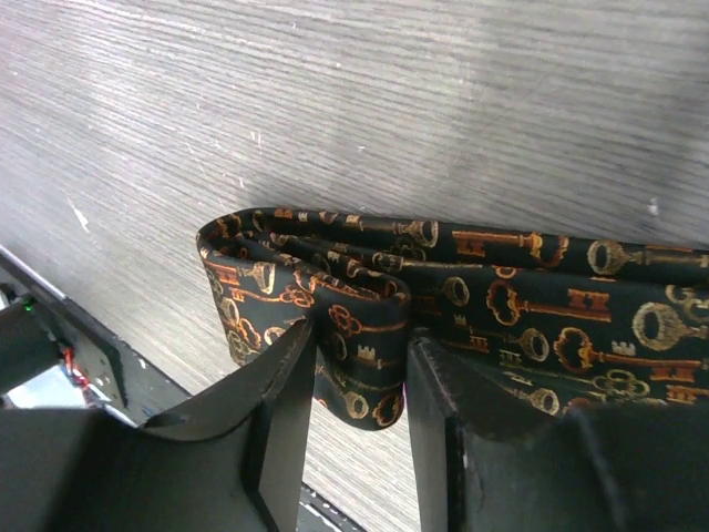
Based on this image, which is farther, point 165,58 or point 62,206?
point 62,206

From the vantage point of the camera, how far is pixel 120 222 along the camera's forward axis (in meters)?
0.262

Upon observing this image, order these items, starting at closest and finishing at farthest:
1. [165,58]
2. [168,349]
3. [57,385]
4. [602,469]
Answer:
[602,469], [165,58], [168,349], [57,385]

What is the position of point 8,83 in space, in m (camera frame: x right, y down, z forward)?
(-0.192, -0.101, 0.270)

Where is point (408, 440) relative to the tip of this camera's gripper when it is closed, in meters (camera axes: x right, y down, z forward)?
(0.021, 0.050, 0.041)

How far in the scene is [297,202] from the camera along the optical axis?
167 mm

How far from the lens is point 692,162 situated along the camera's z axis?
9.1 centimetres

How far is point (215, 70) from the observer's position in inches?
6.42

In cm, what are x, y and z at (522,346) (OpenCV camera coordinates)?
(4.3, 2.1, 12.1)

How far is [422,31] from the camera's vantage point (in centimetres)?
11.3

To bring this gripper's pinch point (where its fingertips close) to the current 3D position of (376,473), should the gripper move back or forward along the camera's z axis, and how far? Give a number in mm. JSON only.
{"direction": "forward", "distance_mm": 68}

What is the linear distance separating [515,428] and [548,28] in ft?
0.291

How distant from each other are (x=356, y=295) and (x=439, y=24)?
68mm

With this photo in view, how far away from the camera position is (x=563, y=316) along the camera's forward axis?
11.0 centimetres

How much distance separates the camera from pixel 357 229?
0.147m

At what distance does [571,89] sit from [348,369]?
89 mm

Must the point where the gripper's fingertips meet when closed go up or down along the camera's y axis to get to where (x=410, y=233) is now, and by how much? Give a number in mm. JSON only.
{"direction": "up", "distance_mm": 29}

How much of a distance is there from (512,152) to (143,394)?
0.346 meters

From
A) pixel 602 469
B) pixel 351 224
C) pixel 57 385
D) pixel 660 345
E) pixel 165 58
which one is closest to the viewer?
pixel 602 469

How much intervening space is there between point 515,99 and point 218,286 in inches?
4.28

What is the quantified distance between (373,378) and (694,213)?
8.5 cm

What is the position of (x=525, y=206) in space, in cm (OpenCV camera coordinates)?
(4.2, -1.5, 11.7)

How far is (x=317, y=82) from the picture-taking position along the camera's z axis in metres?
0.139

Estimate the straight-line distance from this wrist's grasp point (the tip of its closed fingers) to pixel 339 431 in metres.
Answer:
0.091

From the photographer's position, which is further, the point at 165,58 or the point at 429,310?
the point at 165,58

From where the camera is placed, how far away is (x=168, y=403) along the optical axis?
0.346m
